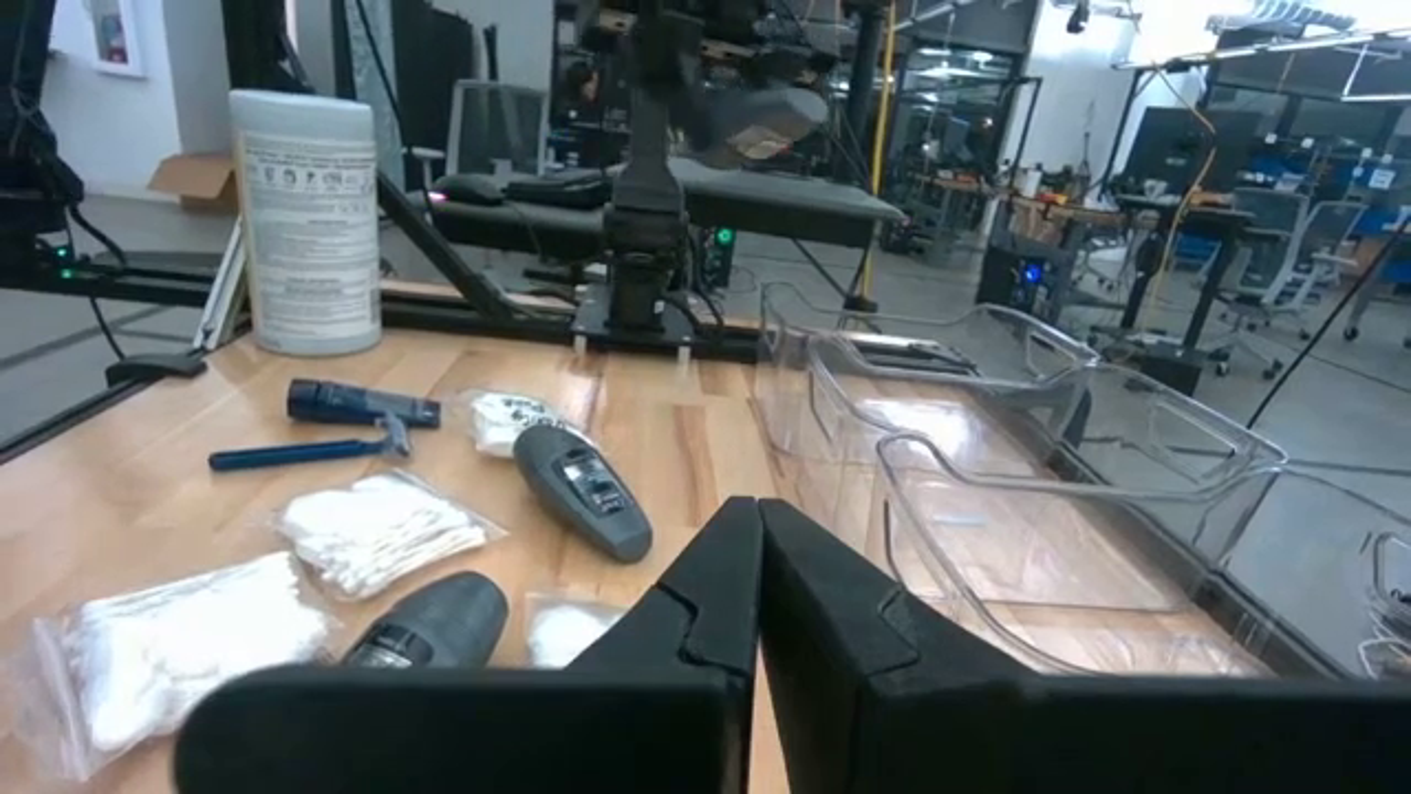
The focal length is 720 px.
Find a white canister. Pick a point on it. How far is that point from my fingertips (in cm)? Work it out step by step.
Where the fingertips would meet: at (768, 523), depth ≈ 10.9 cm
White canister: at (305, 146), depth ≈ 56.0 cm
Ahead = object depth − fingertip depth = 56.0 − 10.9 = 45.1 cm
Right of the fingertips ≈ -32.2 cm
Down from the fingertips ≈ -22.0 cm
Straight-line distance = √(ahead² + right² + down²) = √(45.1² + (-32.2)² + (-22.0)²) = 59.6 cm
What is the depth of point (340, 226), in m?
0.598
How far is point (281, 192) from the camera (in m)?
0.567
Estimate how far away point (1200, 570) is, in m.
0.443
